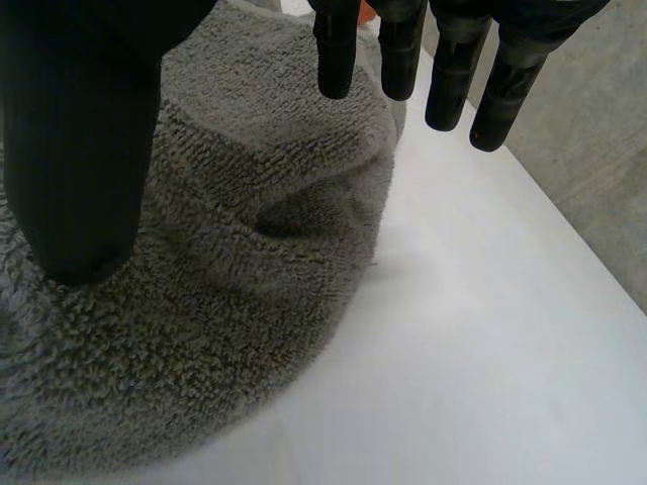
How much more remote from the camera is the spot at pixel column 595, row 41 than the spot at pixel column 548, row 329? Use millimetres. Digits only.
Answer: 214
Compute the depth of the spot at pixel column 356, row 341 in camera coordinates. Use millimetres. Digits only.
Answer: 200
In this picture, how far from the camera is the spot at pixel column 477, row 78? Use millimetres. Digits only.
Answer: 656
Does the gap between the lens and the spot at pixel column 537, row 301 exceed 800mm? True or false?
Answer: false
Farther one, the spot at pixel column 457, row 162 or the spot at pixel column 383, row 424?
Answer: spot at pixel column 457, row 162
Give me the direct distance from the spot at pixel column 383, row 424 to the spot at pixel column 356, row 341. Use millimetres. Digits only.
Answer: 40
How far would I have to move to get from the spot at pixel column 457, row 162 to the spot at pixel column 595, row 41 in a straight line? Use millimetres. Digits only.
Answer: 301
The spot at pixel column 537, row 301 to the spot at pixel column 548, row 329, how far? Use millimetres. Digits only.
Answer: 28
